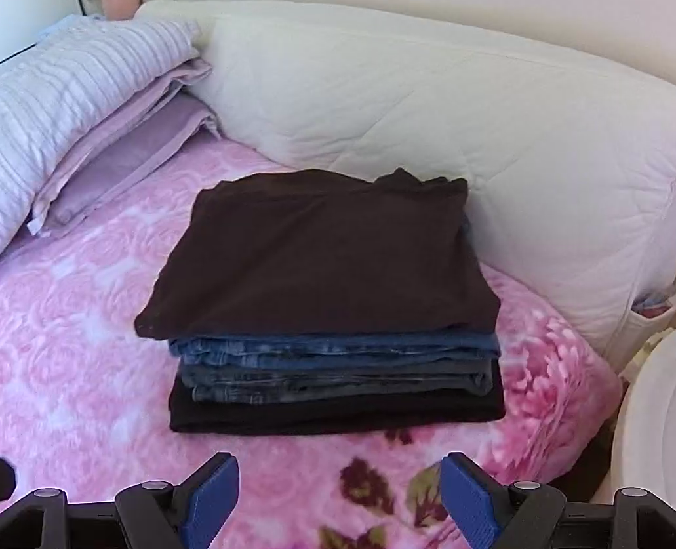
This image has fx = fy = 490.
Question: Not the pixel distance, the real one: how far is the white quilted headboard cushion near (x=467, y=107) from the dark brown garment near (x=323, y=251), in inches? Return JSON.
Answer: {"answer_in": 11.7}

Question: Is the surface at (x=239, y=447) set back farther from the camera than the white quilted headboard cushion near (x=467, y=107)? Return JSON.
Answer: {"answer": false}

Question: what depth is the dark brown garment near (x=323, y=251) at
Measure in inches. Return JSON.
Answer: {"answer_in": 19.1}

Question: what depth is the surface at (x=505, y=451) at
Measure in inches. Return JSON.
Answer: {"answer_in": 17.2}

